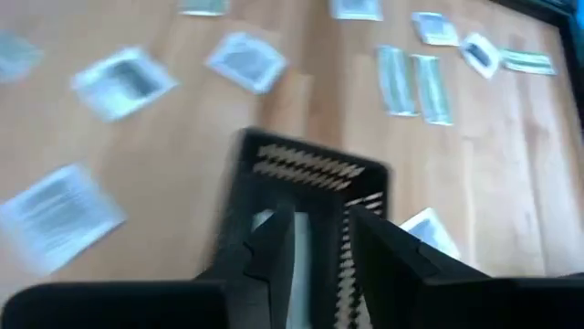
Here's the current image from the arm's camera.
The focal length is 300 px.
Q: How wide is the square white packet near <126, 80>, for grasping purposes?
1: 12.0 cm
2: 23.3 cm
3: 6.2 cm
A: 3: 6.2 cm
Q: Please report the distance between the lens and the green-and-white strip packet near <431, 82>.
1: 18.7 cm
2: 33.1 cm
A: 2: 33.1 cm
